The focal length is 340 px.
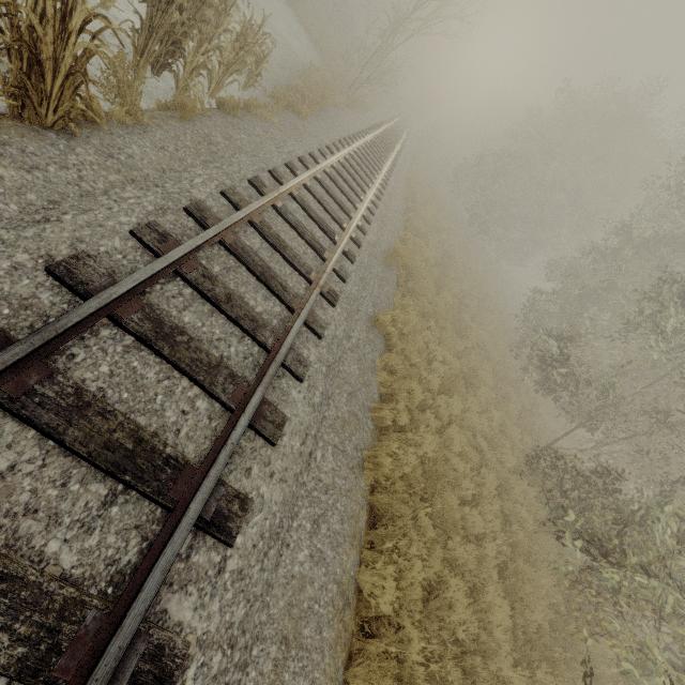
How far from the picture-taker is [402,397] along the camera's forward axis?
6.46m

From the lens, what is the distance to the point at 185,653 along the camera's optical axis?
2.17 m

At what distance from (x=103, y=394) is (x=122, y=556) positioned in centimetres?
114

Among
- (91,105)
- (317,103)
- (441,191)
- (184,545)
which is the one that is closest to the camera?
(184,545)

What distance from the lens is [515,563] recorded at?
22.6 ft

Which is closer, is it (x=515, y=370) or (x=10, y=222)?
(x=10, y=222)

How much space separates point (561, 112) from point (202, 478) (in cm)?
3305

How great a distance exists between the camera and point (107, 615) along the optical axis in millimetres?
1995

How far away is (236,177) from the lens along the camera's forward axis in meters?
5.78

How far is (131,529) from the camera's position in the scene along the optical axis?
233 cm

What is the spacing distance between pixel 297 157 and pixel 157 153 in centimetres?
430

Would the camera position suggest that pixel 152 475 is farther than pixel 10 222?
No

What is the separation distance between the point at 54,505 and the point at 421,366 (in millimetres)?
7339

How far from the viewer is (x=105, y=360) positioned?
9.07 feet

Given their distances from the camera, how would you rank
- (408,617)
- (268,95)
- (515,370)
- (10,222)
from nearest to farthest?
(10,222), (408,617), (268,95), (515,370)

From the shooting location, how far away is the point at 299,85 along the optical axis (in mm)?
13430

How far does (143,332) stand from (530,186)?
33.6 meters

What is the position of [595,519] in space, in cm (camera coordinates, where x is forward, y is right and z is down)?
(727, 537, 376)

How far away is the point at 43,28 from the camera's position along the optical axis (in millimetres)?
3389

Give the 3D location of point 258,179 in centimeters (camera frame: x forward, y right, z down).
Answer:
(619, -152, -295)

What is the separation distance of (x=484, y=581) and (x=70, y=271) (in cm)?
731
